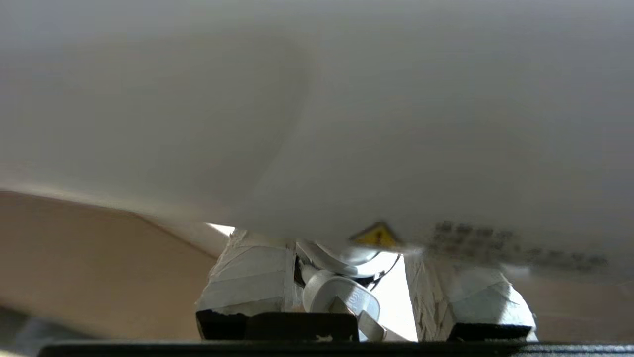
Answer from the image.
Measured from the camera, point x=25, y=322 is 35 centimetres away.
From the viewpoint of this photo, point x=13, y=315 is 34 centimetres away.
